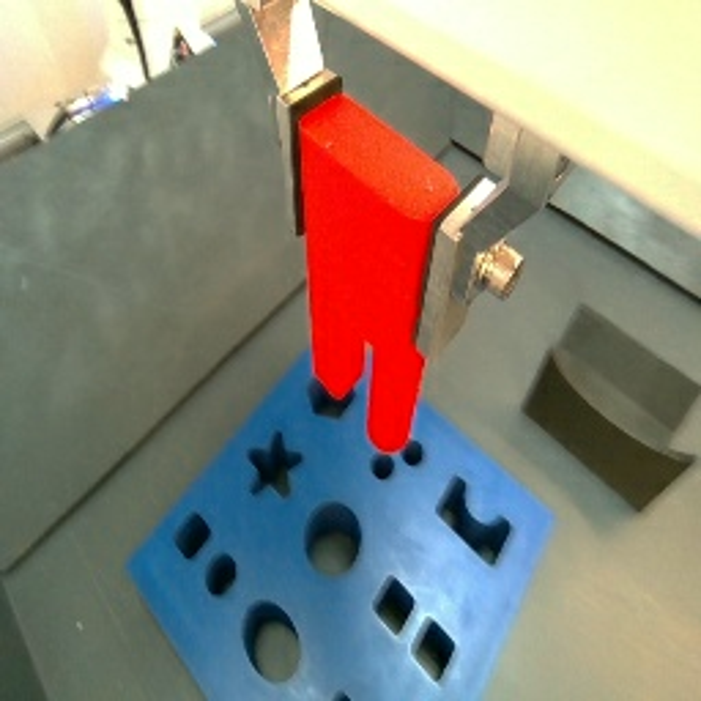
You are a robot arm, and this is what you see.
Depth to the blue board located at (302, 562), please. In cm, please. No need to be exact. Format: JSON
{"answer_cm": 31}
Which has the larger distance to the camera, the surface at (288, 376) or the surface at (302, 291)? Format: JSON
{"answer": "surface at (302, 291)"}
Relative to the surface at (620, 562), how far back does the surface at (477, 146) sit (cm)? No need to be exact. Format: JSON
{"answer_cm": 28}
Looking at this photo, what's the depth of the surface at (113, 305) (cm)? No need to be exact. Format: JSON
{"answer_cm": 39}
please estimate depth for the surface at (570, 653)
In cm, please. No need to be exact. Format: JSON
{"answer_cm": 33}
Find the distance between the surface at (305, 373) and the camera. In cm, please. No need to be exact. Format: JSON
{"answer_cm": 39}
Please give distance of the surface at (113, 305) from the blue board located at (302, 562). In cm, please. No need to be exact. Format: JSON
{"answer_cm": 25}
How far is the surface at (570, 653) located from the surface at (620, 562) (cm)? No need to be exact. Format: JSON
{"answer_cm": 8}
